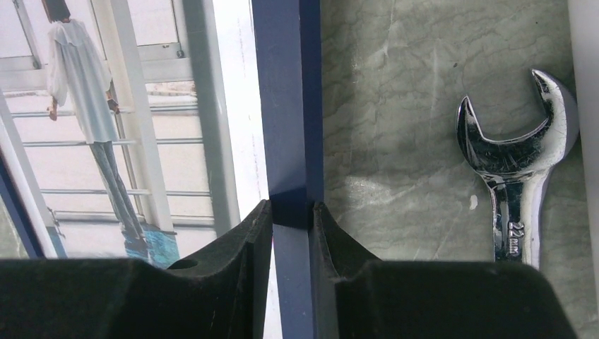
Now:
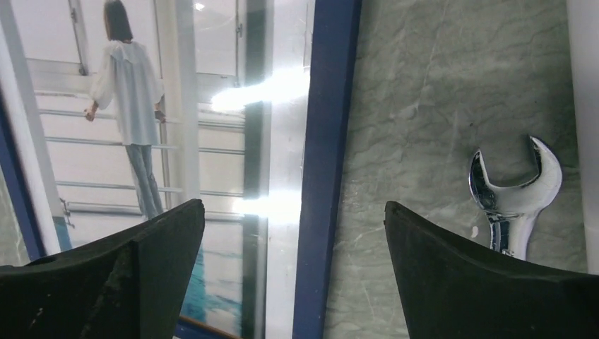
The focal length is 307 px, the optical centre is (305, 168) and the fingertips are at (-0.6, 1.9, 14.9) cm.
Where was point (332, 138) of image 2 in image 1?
[294, 103]
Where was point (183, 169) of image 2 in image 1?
[145, 166]
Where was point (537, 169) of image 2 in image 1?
[545, 113]
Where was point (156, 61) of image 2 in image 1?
[97, 39]
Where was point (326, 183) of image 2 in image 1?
[296, 159]
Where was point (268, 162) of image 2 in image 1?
[230, 149]
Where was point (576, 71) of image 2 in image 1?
out of view
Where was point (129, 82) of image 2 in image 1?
[78, 70]
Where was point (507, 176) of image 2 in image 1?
[507, 126]
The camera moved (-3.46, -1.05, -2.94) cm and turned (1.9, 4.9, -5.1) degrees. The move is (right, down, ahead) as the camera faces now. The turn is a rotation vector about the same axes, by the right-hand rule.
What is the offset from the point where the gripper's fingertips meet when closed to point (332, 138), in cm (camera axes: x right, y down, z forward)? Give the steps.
In image 1: (294, 103)
Lens distortion: small
With the camera's turn undone = (294, 103) rotated by (-1.9, -4.9, 5.1) degrees = (273, 111)
Disparity in x = 273 - 332 = -59 px
Pixels from centre = 273 - 305 = -32 px
Depth = (focal length · move right - pixels from centre · move ahead) / disparity = (307 · (-3.46) - (-32) · (-2.94)) / (-59) = (-1062.22 - 94.08) / (-59) = -1156.3 / (-59) = 19.6 cm
Right of the camera = (x - centre x) · depth / focal length = (332 - 305) · 19.6 / 307 = 1.7 cm
Down from the camera = (y - centre y) · depth / focal length = (138 - 168) · 19.6 / 307 = -1.9 cm
Offset = (right, down, depth) - fingertips = (1.7, -1.9, 19.6) - (-0.6, 1.9, 14.9) = (2.3, -3.8, 4.7) cm
Between the fingers? no
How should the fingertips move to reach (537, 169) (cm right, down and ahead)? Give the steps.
In image 1: (545, 113)
Lens distortion: small
With the camera's turn undone = (545, 113) rotated by (-1.9, -4.9, 5.1) degrees = (508, 145)
Disparity in x = 508 - 537 = -29 px
Pixels from centre = 508 - 305 = 203 px
Depth = (focal length · move right - pixels from centre · move ahead) / disparity = (307 · (-3.46) - 203 · (-2.94)) / (-29) = (-1062.22 - (-596.82)) / (-29) = -465.4 / (-29) = 16.0 cm
Right of the camera = (x - centre x) · depth / focal length = (537 - 305) · 16.0 / 307 = 12.1 cm
Down from the camera = (y - centre y) · depth / focal length = (169 - 168) · 16.0 / 307 = 0.1 cm
Offset = (right, down, depth) - fingertips = (12.1, 0.1, 16.0) - (-0.6, 1.9, 14.9) = (12.7, -1.8, 1.1) cm
Between the fingers? no
